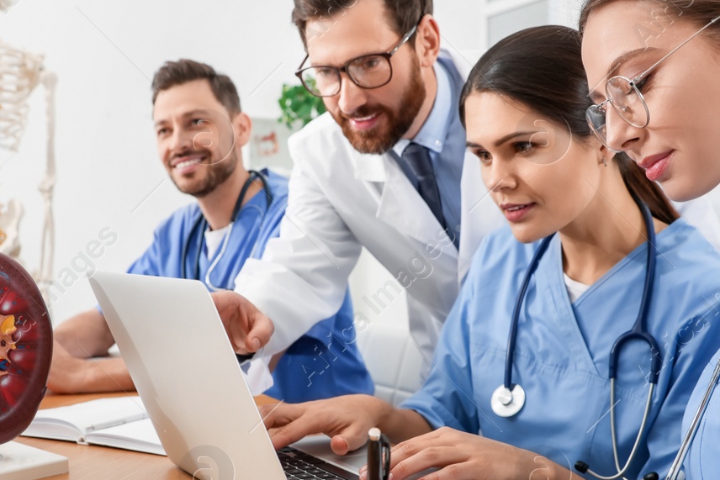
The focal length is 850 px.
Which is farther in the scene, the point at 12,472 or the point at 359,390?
the point at 359,390

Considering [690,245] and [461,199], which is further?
[461,199]

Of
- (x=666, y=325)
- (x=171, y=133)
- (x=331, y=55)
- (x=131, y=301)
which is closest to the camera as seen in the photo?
(x=131, y=301)

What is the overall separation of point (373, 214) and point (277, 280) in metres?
0.28

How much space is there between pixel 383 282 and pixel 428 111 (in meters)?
2.90

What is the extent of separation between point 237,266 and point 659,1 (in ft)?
5.85

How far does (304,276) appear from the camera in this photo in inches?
79.4

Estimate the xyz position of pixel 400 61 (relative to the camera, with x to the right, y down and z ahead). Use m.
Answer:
(0.09, -0.39, 1.89)

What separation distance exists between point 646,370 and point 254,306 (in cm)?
79

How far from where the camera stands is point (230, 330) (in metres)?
1.58

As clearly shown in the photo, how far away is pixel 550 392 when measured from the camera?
133 cm

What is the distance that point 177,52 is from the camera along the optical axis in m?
4.62

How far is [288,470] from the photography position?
3.43 ft

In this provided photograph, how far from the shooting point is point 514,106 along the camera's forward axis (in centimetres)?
139

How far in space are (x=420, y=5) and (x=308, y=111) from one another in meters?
2.58

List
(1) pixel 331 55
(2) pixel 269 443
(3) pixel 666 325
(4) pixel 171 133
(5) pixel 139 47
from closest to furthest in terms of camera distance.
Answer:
(2) pixel 269 443 < (3) pixel 666 325 < (1) pixel 331 55 < (4) pixel 171 133 < (5) pixel 139 47

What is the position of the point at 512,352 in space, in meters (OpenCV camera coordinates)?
(0.25, 0.19, 1.39)

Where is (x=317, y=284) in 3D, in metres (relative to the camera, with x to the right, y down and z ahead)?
(-0.10, 0.11, 2.03)

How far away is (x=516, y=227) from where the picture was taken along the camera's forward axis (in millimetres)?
1403

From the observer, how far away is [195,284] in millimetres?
831

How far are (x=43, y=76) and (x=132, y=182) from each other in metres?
1.67

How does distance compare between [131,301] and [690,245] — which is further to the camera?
[690,245]

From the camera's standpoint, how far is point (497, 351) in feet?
4.69
